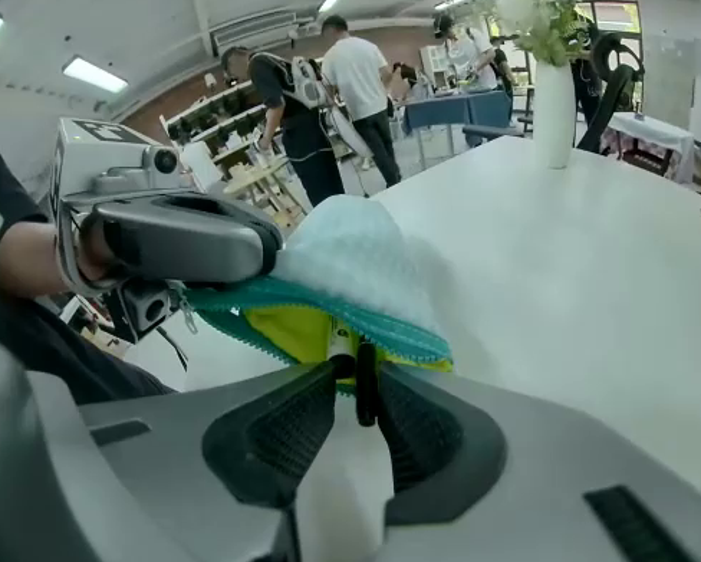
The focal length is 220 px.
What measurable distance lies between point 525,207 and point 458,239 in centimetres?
11.3

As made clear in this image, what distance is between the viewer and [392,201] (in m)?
0.34

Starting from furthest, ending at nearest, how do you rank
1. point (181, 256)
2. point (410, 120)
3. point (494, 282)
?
point (410, 120), point (494, 282), point (181, 256)

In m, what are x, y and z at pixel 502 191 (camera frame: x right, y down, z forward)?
(0.227, -0.129, 0.267)

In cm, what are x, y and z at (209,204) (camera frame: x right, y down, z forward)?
(-9.3, -4.8, 12.3)

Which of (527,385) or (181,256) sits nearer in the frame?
(181,256)

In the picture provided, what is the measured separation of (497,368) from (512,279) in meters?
0.09

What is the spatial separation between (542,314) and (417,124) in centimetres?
239.2

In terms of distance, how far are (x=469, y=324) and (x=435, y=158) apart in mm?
3003

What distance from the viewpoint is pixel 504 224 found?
22.0cm

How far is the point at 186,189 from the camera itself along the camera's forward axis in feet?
0.45

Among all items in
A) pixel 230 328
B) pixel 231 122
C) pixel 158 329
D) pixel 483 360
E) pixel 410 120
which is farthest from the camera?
pixel 231 122

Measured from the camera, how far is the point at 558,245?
17.3 centimetres

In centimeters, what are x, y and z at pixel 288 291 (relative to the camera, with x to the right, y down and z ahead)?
(-2.7, 0.5, 9.4)

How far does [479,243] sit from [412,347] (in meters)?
0.18

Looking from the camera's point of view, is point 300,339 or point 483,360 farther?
point 483,360

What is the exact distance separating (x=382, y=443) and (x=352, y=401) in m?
0.04

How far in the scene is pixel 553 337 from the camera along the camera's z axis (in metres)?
0.13

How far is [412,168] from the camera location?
8.041 ft

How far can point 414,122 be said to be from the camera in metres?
1.84

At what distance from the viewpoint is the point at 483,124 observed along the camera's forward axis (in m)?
1.33

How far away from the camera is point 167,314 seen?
145 mm
